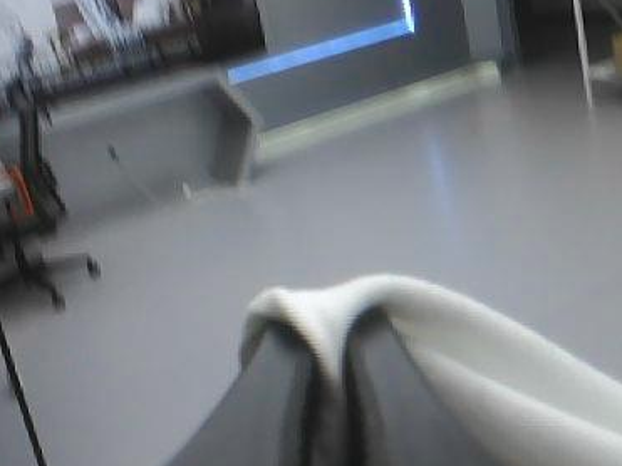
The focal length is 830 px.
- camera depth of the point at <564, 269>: 335 cm
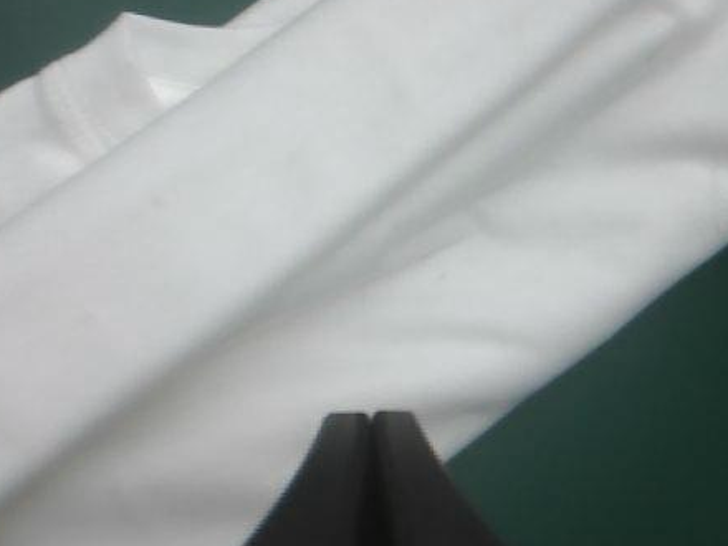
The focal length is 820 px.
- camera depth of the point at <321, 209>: 22 cm
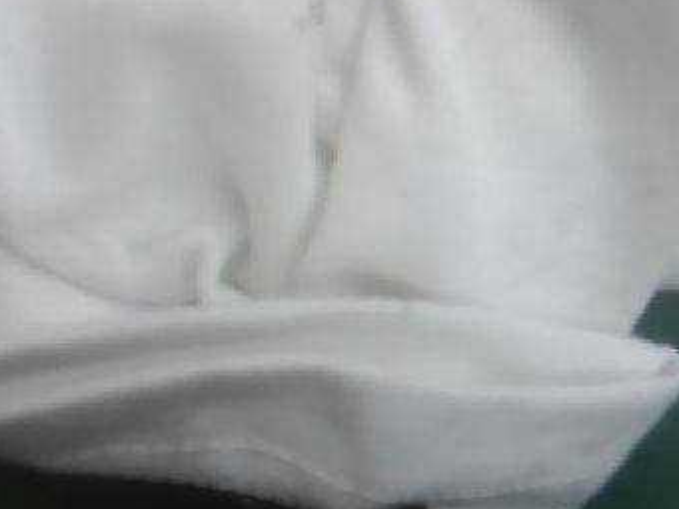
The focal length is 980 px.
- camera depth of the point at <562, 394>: 11 cm
